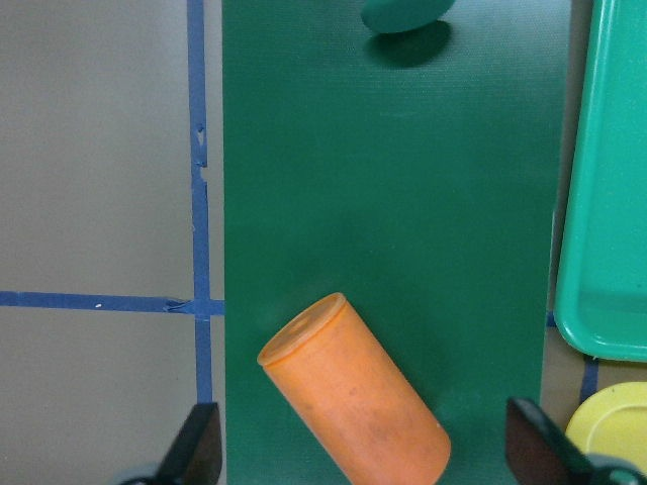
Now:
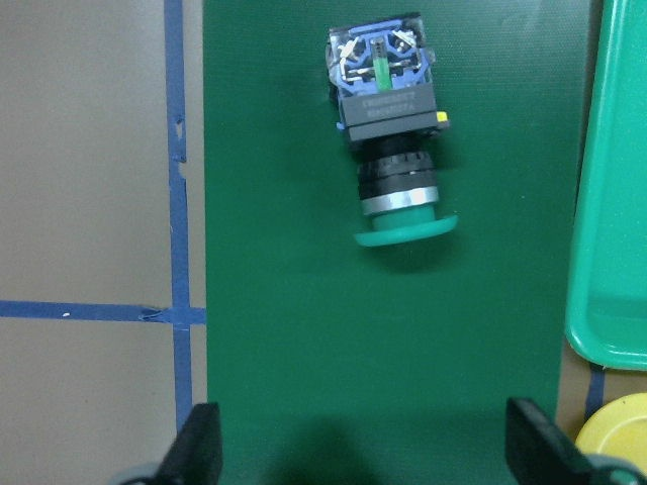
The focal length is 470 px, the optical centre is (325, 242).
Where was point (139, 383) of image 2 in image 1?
[163, 369]
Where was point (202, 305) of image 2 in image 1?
[221, 298]
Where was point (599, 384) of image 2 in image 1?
[593, 375]
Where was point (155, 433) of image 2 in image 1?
[178, 416]
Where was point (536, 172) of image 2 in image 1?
[522, 176]
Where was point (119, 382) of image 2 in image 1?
[146, 368]
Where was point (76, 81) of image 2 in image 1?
[108, 94]
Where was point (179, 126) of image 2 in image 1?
[201, 134]
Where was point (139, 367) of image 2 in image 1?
[163, 354]
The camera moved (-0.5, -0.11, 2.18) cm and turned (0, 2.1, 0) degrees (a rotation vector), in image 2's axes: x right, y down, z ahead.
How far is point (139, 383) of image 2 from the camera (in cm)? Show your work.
Match in image 1: (163, 369)
Lens distortion: small
Without the rotation = (163, 369) rotated by (0, -2.1, 0) degrees = (143, 371)
Parallax in y = 371 − 383 = -12 px
Pixels from centre = 371 − 242 = 129 px
Depth = (focal length × move down − pixels from centre × move ahead) / parallax = (470 × (-0.11) − 129 × 2.18) / (-12) = (-51.7 − 281.22) / (-12) = -332.92 / (-12) = 27.7 cm
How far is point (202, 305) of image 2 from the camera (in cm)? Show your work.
Match in image 1: (221, 298)
Lens distortion: small
Without the rotation = (221, 298) rotated by (0, -2.1, 0) degrees = (203, 298)
Parallax in y = 298 − 305 = -7 px, too small to triangulate
Depth by eye ≈ 26.8 cm
